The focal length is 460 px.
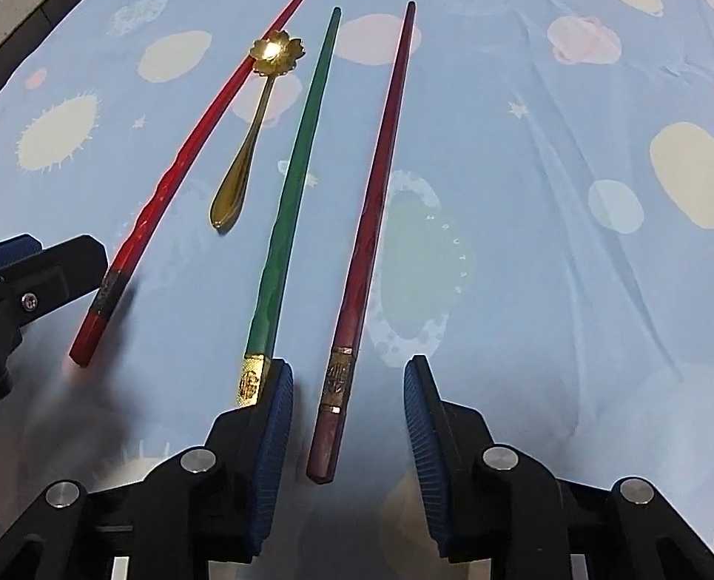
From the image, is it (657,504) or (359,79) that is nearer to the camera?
(657,504)

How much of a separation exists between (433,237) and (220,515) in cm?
11.3

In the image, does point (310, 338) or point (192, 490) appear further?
point (310, 338)

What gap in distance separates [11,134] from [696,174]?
1.286 feet

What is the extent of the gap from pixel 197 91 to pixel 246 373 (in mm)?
156

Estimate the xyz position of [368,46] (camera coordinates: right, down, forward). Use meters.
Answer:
(0.006, -0.122, 0.208)

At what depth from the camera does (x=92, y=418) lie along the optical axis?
14.1cm

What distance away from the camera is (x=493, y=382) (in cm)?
13.0

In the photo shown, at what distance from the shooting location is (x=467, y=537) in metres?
0.067

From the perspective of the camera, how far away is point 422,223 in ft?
0.516

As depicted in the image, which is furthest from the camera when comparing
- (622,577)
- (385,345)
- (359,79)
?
(359,79)

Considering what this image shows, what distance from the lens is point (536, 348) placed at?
0.433 ft

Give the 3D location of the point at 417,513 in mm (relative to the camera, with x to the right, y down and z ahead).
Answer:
(17, 62, 116)

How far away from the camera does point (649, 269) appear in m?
0.136

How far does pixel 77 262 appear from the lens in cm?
12.8

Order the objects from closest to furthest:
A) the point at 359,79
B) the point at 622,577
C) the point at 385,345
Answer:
the point at 622,577, the point at 385,345, the point at 359,79

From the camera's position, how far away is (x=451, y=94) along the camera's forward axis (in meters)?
0.184

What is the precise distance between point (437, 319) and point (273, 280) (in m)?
0.056

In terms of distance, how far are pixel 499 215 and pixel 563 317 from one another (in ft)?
0.140

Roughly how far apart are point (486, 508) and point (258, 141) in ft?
0.550

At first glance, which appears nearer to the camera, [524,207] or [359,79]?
[524,207]

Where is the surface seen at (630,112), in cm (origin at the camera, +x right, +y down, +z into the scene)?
(12.3, -7.7, 16.7)

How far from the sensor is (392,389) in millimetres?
134
